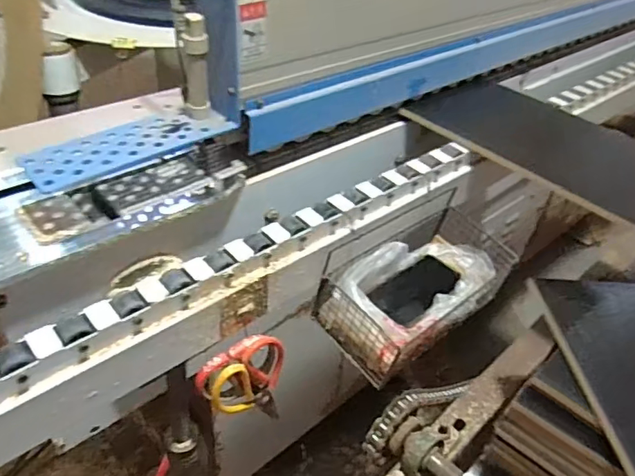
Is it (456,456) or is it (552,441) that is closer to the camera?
(552,441)

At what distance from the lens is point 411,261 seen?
0.783 metres

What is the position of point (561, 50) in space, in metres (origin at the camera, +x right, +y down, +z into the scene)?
(0.547, -0.420, 1.169)

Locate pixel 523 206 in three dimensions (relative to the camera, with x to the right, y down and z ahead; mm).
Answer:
(594, -91, 1499)

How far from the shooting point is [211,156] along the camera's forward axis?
0.670 metres

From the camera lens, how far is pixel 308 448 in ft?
4.789

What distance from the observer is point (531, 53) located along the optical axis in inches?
42.14

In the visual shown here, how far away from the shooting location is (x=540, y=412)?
1.769 feet

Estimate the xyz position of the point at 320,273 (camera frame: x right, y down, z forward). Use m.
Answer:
(0.004, 0.044, 0.642)

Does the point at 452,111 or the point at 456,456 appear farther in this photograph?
the point at 452,111

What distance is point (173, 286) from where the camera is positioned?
0.497 m

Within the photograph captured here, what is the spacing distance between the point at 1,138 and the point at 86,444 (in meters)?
0.938

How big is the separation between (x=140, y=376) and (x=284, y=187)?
51.8cm

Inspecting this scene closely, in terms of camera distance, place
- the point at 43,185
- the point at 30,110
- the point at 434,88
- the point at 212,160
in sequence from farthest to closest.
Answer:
1. the point at 30,110
2. the point at 434,88
3. the point at 212,160
4. the point at 43,185

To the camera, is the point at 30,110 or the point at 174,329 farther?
the point at 30,110

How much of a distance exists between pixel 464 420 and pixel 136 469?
89.2 centimetres

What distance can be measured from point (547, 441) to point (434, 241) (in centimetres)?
35.5

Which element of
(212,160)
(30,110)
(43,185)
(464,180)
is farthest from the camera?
(30,110)

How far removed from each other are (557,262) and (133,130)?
208.0 cm

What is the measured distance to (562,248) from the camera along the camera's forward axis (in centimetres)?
222.5

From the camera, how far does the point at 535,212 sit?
161.4 cm

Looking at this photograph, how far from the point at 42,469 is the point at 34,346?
1.025 metres

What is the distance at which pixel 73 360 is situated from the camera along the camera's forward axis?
0.451m
